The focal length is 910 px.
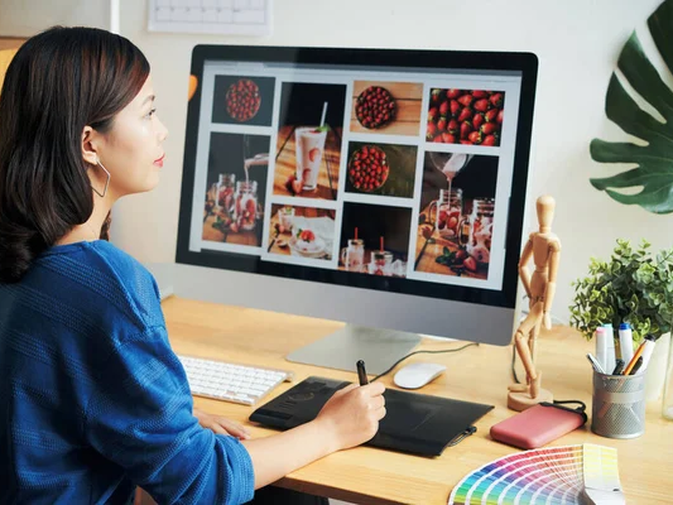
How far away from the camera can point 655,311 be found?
1307mm

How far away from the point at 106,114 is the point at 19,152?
0.35 ft

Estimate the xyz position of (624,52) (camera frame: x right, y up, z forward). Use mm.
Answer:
(529, 367, 1672)

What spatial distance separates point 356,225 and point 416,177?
0.13m

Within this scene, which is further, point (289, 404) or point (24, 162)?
point (289, 404)

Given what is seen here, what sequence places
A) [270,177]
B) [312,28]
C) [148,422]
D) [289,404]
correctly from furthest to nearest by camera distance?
[312,28] > [270,177] > [289,404] > [148,422]

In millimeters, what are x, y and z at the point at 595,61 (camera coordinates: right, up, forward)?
(489, 361, 1719)

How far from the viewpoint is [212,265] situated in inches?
62.4

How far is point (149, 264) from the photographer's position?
198 centimetres

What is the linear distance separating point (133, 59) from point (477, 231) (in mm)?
589

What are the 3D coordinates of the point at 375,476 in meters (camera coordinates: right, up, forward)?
(0.05, -0.27, 1.08)

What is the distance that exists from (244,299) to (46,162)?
1.98 ft

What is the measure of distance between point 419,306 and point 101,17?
3.88 ft

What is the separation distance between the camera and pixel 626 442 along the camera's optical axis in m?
1.19

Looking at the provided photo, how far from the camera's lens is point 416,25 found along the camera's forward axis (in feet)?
6.17

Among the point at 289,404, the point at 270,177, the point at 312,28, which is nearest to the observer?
the point at 289,404

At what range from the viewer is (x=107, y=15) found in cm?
214

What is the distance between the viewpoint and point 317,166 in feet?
4.90

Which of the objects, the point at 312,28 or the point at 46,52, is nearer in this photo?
the point at 46,52

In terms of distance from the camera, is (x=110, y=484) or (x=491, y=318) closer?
(x=110, y=484)

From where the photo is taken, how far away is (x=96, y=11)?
2.15 meters

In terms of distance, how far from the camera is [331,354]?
4.99ft

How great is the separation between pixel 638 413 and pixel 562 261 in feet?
2.13
